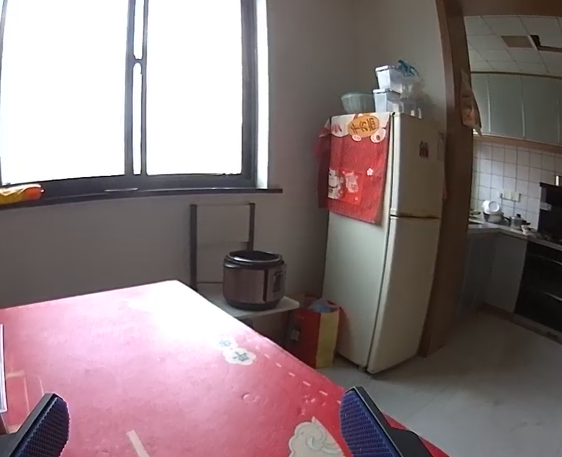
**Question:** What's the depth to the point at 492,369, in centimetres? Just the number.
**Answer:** 205.8

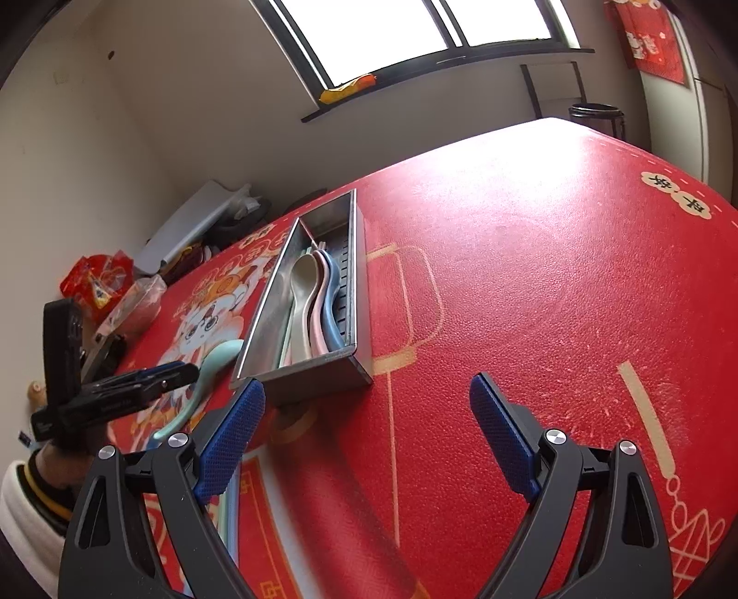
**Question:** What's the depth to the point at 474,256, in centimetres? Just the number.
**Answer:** 22.2

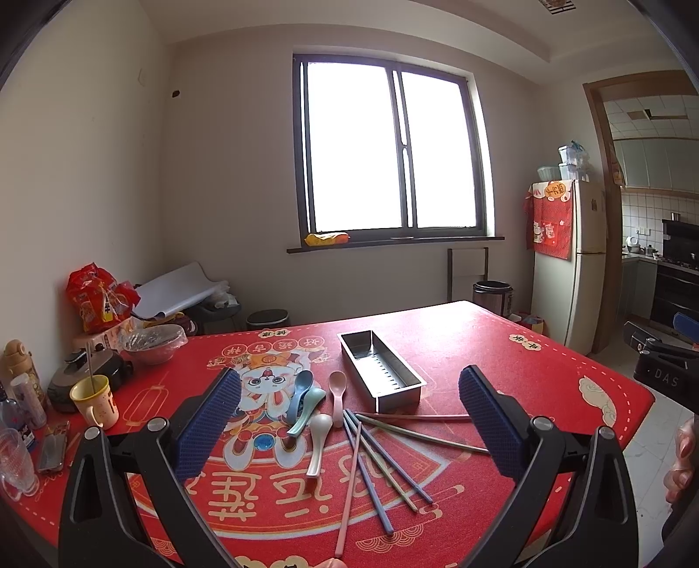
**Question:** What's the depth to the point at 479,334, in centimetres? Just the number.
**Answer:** 67.5

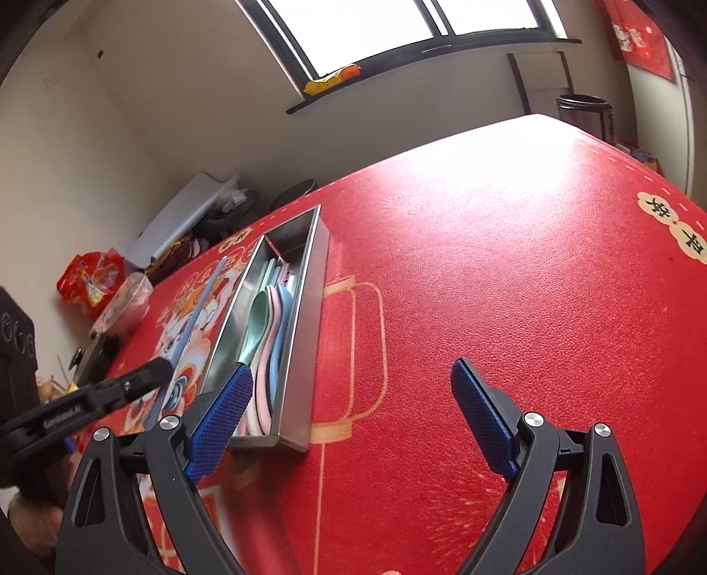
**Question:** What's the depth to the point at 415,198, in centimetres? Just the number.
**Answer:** 31.8

